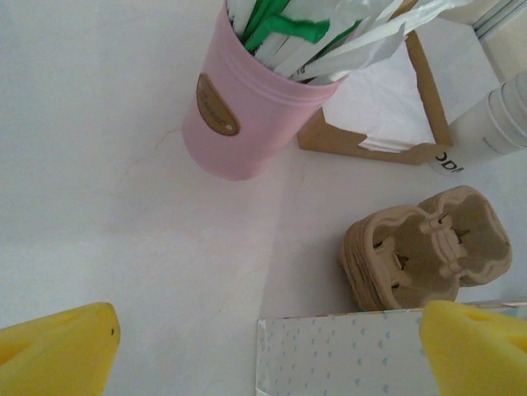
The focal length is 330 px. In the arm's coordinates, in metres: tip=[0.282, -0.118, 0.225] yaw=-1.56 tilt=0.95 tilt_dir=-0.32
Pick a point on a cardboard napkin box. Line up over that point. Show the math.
Cardboard napkin box: pixel (317, 135)
Spot straight below the gripper: (167, 338)
Offset right in the picture ~ 0.138 m
Offset up in the picture ~ 0.213 m
Picture right, in the arm's axes = (cos(yaw), sin(yaw)) = (cos(-1.56), sin(-1.56)) = (0.011, -1.000)
Picture up, in the arm's axes = (-sin(yaw), cos(yaw)) = (1.000, 0.011)
Move = offset right * picture right + offset up * picture up = 0.138 * (0.011, -1.000) + 0.213 * (1.000, 0.011) = (0.215, -0.136) m
Target = tip + move = (0.282, -0.118) + (0.215, -0.136) = (0.497, -0.254) m
Distance to move = sqrt(0.215**2 + (-0.136)**2) = 0.254 m
Lined up before moving (within 0.02 m)? 0.254 >= 0.02, so no
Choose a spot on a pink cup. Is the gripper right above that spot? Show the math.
Pink cup: pixel (248, 110)
Spot straight below the gripper: (167, 338)
Offset right in the picture ~ 0.026 m
Offset up in the picture ~ 0.154 m
Picture right, in the arm's axes = (cos(yaw), sin(yaw)) = (cos(-1.56), sin(-1.56)) = (0.011, -1.000)
Picture up, in the arm's axes = (-sin(yaw), cos(yaw)) = (1.000, 0.011)
Move = offset right * picture right + offset up * picture up = 0.026 * (0.011, -1.000) + 0.154 * (1.000, 0.011) = (0.154, -0.024) m
Target = tip + move = (0.282, -0.118) + (0.154, -0.024) = (0.436, -0.142) m
Distance to move = sqrt(0.154**2 + (-0.024)**2) = 0.156 m
Lined up (within 0.02 m)? 0.156 >= 0.02, so no
